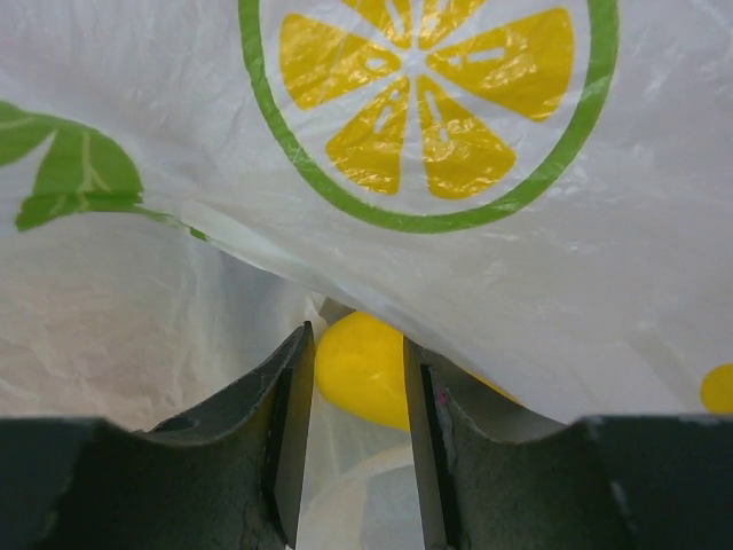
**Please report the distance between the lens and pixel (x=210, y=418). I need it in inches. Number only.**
3.0

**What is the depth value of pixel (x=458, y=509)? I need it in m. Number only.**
0.064

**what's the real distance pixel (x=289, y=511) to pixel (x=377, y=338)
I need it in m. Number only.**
0.113

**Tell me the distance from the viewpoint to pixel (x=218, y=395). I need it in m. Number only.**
0.089

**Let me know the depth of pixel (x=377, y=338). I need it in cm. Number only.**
20.6

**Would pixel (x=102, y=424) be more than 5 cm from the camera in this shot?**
no

